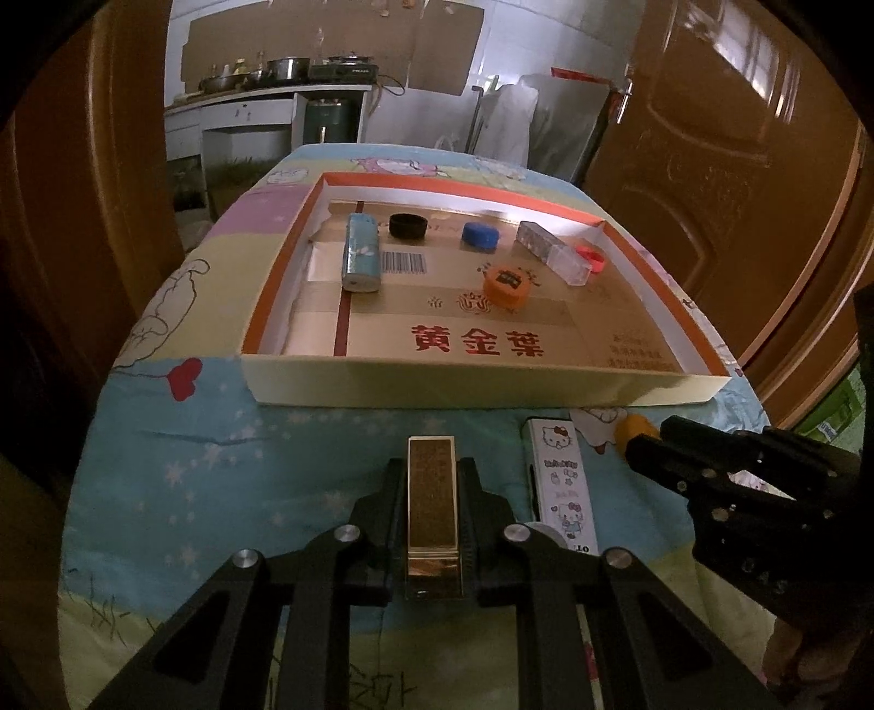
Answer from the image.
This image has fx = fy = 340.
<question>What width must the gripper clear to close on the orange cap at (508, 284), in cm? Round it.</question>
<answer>3cm, roughly.</answer>
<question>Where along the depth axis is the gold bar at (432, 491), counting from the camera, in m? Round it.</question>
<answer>Estimated at 0.11m.</answer>
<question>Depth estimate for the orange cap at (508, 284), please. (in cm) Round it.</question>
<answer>Close to 20cm.</answer>
